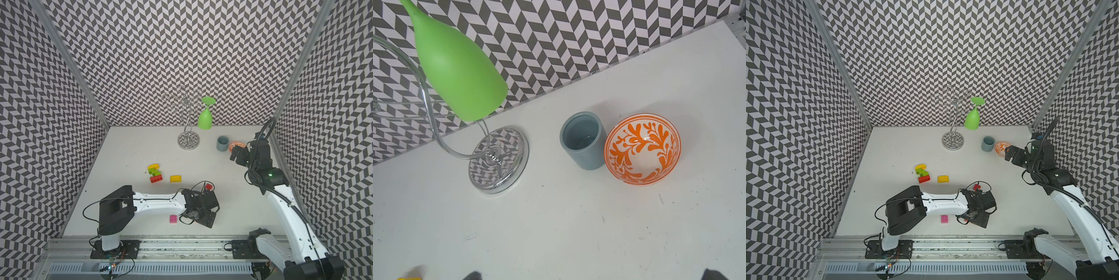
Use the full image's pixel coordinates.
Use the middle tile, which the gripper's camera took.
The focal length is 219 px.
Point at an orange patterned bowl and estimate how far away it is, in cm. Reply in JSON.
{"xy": [641, 148], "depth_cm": 35.3}
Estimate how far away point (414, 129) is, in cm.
62.0
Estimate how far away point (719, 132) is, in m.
0.352
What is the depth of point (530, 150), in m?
0.471
